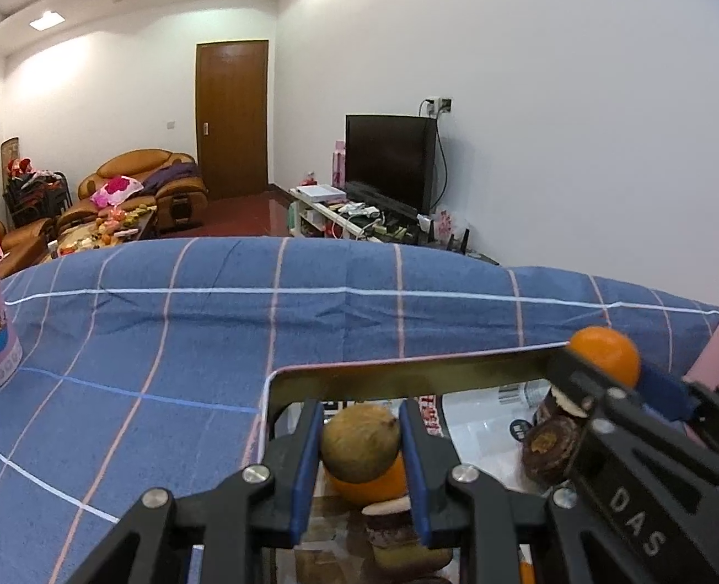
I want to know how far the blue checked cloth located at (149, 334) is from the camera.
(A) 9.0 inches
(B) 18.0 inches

(A)

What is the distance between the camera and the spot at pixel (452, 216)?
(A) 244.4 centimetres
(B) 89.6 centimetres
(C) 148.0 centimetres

(C)

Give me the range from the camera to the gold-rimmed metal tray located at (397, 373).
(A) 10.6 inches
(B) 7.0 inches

(B)

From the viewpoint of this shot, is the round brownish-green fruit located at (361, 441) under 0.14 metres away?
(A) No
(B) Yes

(B)

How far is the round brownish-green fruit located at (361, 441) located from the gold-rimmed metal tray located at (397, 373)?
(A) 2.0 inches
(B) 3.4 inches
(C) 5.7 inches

(B)

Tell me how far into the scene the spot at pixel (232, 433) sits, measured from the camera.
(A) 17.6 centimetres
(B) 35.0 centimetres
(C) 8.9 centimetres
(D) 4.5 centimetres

(A)

